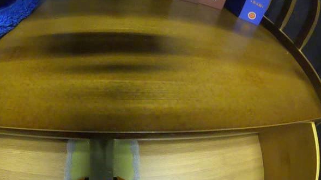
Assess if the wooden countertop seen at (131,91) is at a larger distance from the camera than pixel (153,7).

no

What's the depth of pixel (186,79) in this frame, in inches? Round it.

about 4 inches

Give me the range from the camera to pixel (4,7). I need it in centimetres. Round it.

about 9 centimetres

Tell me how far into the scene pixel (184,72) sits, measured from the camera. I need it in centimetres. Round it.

about 11 centimetres

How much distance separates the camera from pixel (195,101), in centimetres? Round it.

about 10 centimetres

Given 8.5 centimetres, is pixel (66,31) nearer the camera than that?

no

